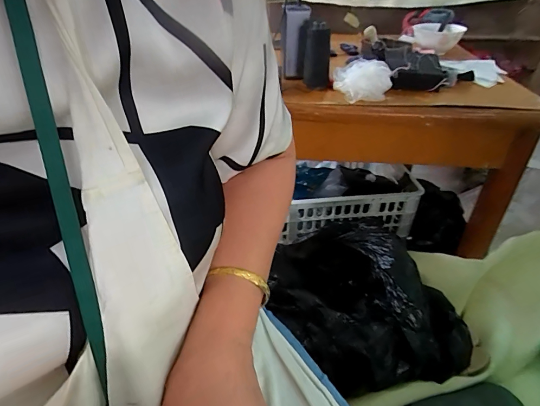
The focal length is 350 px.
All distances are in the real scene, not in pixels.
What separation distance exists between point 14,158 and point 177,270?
9.8 centimetres

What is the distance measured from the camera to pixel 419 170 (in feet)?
4.353

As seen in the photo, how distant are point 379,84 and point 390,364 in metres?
0.484

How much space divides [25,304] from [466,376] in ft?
2.595

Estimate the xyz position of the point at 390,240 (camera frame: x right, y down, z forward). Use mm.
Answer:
(232, 73, 678)

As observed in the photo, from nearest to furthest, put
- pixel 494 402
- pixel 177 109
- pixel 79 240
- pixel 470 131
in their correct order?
pixel 79 240
pixel 177 109
pixel 470 131
pixel 494 402

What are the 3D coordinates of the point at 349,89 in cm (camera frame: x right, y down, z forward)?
(13.8, -19.6, 60.5)

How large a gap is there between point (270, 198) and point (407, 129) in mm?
479

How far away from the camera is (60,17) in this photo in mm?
136

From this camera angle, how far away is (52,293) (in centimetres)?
17.4

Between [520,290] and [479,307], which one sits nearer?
[479,307]

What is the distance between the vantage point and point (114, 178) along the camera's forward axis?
16.3cm

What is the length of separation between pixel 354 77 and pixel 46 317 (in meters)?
0.569

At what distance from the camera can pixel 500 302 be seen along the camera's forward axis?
2.922 ft

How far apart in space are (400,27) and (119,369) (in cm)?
117.2

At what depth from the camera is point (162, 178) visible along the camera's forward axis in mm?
185

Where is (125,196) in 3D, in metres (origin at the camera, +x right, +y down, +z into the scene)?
(-0.069, -0.003, 0.169)

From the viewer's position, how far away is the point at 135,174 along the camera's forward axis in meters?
0.168

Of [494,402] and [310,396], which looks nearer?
[310,396]

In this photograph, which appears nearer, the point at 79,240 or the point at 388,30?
the point at 79,240

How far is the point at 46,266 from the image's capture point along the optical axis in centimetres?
17.1

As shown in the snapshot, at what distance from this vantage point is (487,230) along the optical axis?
728 millimetres

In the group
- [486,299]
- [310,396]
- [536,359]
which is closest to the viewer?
[310,396]
